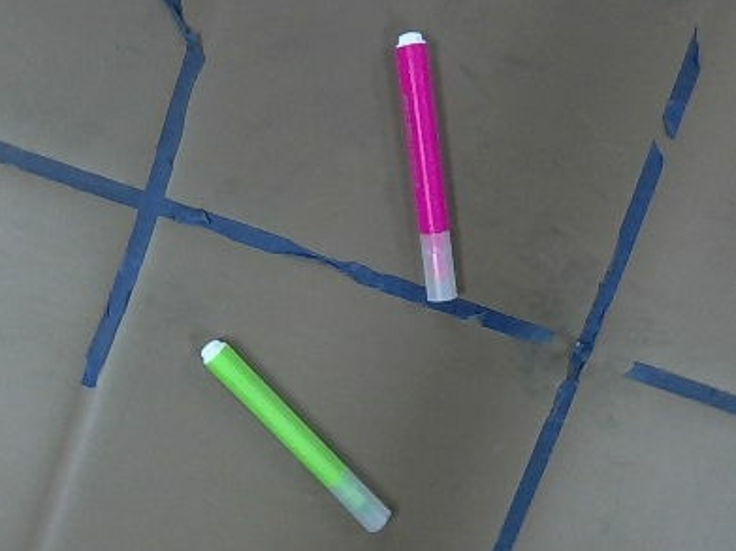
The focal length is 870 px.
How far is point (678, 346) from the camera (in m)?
0.466
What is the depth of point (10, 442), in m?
0.454
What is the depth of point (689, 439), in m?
0.474
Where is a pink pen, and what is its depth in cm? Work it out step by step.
Location: (411, 49)
Endpoints: (410, 32), (444, 299)
Span in pixels = √((444 − 410)² + (299 − 32)²) = 269 px
Physical span ≈ 13.3 cm
Depth = focal length × physical span ÷ span in pixels = 870 × 13.3 ÷ 269 = 43.0 cm
